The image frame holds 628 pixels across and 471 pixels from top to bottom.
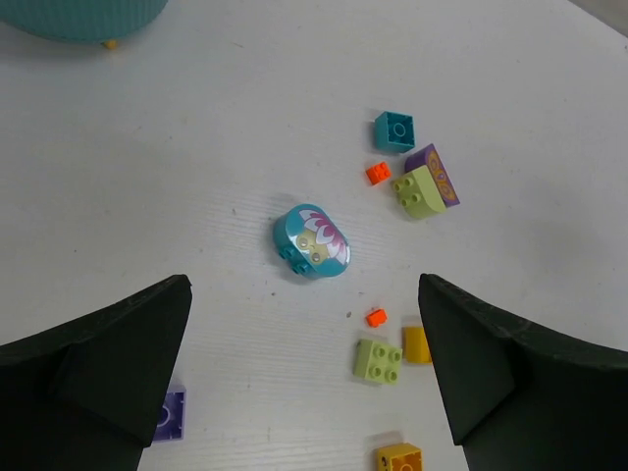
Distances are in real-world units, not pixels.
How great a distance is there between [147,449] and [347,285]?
19.3 cm

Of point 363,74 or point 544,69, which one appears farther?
point 544,69

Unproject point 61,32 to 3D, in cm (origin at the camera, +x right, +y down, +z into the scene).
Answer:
(-16.6, -13.6, 24.7)

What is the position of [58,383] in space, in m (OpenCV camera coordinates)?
(-0.052, 0.028, 0.076)

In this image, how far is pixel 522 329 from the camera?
0.290ft

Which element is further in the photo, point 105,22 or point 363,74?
point 363,74

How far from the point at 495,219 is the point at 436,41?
211 mm

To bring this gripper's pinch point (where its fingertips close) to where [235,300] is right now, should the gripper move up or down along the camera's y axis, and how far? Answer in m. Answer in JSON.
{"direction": "down", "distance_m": 0.030}

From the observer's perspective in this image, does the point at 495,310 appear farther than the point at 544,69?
No

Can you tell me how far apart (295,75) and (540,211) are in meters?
0.329

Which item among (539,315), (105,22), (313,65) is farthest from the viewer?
(539,315)

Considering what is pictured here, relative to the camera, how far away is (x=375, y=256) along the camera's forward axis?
0.355 m

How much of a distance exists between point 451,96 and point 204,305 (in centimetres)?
34.5

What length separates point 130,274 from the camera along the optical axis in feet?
0.886

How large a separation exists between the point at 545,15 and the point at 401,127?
35.0cm

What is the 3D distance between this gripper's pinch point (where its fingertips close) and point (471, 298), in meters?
0.063

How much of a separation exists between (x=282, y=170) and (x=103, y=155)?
0.445 feet

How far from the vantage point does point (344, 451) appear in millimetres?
314

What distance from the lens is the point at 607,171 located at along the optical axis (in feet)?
1.734

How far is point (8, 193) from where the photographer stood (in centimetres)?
24.8

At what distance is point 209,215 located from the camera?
299mm

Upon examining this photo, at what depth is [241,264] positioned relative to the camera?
11.94 inches

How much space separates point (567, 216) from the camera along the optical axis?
1.566 feet

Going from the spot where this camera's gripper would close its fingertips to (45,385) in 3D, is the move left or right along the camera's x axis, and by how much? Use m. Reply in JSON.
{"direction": "left", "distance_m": 0.046}

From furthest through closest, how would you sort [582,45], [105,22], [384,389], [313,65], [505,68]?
[582,45] > [505,68] > [313,65] > [384,389] > [105,22]

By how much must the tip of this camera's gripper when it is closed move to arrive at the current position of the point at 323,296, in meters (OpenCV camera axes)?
(0.011, 0.031, 0.178)

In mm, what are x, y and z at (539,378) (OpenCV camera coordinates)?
(40, 25, 69)
